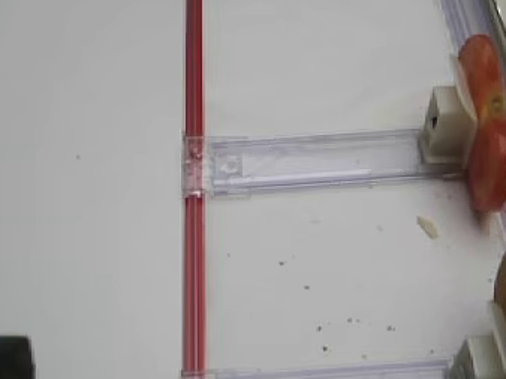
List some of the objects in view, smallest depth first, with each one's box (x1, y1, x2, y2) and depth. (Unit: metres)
- tomato slice: [458, 34, 506, 124], 0.369 m
- clear plastic strip: [184, 129, 461, 196], 0.409 m

